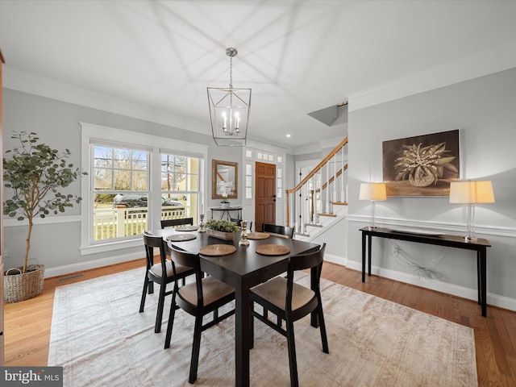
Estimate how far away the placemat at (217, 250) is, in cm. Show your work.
Edge pixels: (199, 250), (236, 250)
Physical size ≈ 29.7 cm
Apparent size = 236 − 199 = 37 px
Focal length ≈ 210 px
Depth = focal length × physical size ÷ apparent size = 210 × 29.7 ÷ 37 = 168.6 cm
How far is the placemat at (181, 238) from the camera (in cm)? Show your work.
Edge pixels: (166, 239), (196, 236)
Physical size ≈ 32.0 cm
Apparent size = √((196 − 166)² + (239 − 236)²) = 30 px
Depth = focal length × physical size ÷ apparent size = 210 × 32.0 ÷ 30 = 224.0 cm
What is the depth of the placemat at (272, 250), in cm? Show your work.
Edge pixels: (255, 250), (290, 250)
Physical size ≈ 28.6 cm
Apparent size = 290 − 255 = 35 px
Depth = focal length × physical size ÷ apparent size = 210 × 28.6 ÷ 35 = 171.6 cm
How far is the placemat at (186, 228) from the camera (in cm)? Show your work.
Edge pixels: (174, 229), (198, 228)
Physical size ≈ 30.5 cm
Apparent size = √((198 − 174)² + (229 − 228)²) = 24 px
Depth = focal length × physical size ÷ apparent size = 210 × 30.5 ÷ 24 = 266.9 cm
